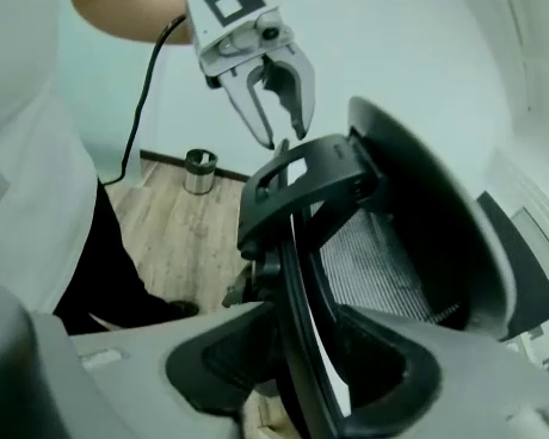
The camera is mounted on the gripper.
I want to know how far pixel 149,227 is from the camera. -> 1.24 metres
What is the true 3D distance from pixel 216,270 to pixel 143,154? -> 1.37 metres
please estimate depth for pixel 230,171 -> 1.78 metres
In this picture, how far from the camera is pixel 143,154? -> 1.58 metres
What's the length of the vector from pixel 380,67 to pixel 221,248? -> 1.96 metres
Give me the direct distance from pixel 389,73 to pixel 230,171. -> 1.74 metres
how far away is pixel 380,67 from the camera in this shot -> 1.05 metres
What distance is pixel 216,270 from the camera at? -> 1.23 metres
